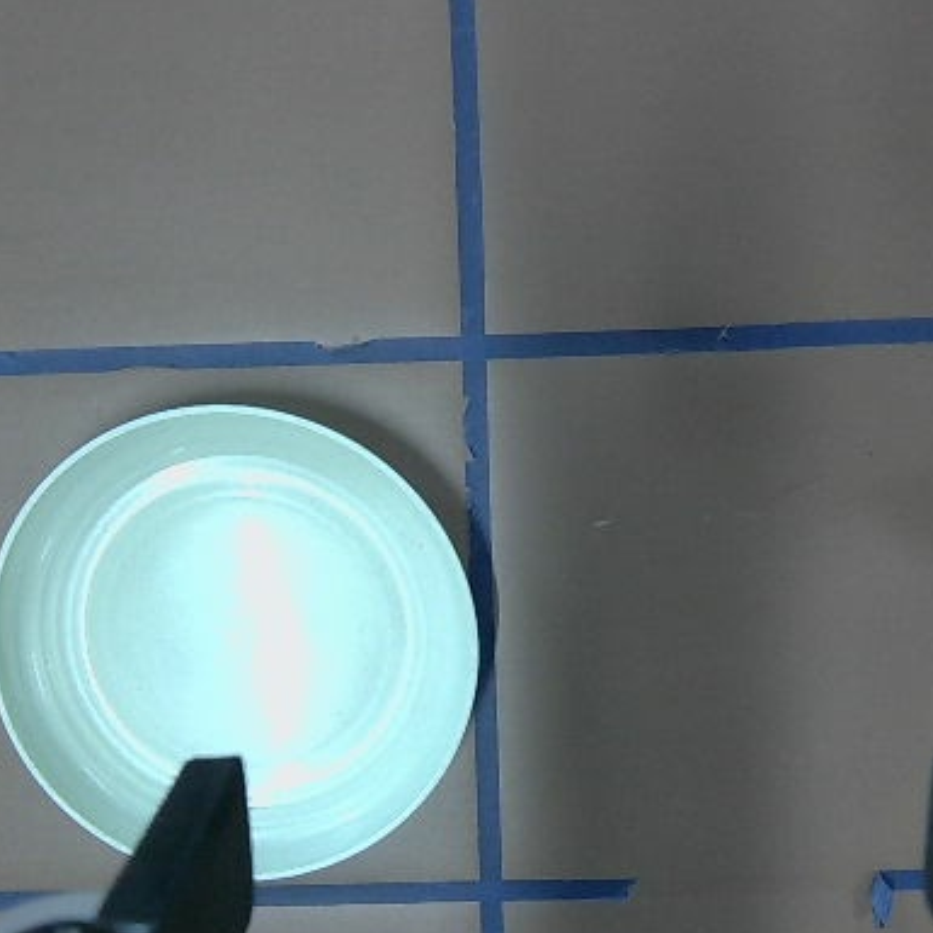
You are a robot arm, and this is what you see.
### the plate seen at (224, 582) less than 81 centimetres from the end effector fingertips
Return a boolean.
True

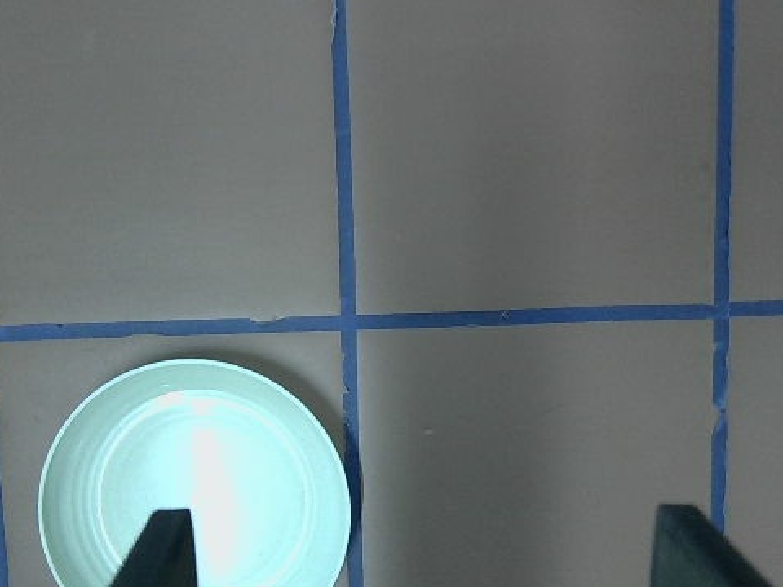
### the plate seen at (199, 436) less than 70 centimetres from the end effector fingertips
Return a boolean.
True

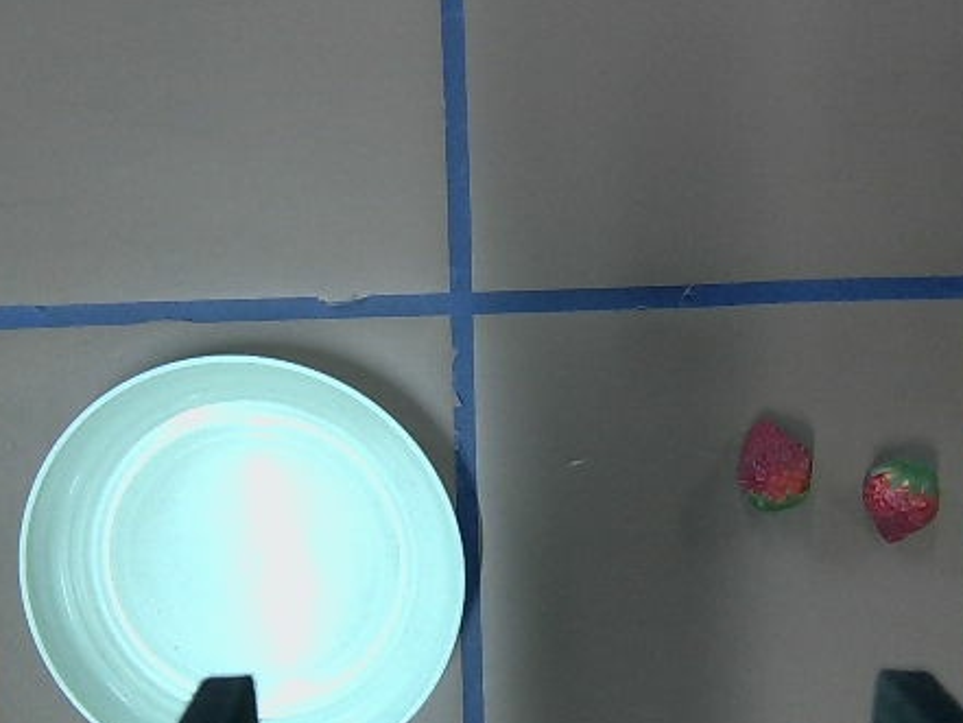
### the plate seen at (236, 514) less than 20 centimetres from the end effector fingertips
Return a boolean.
False

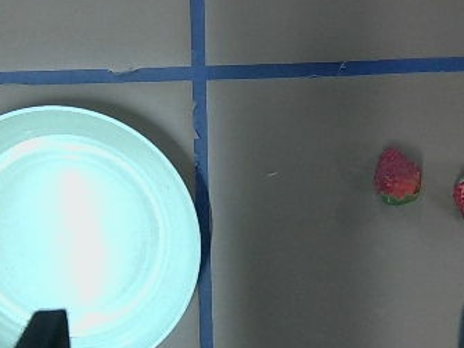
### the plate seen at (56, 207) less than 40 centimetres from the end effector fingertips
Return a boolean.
True

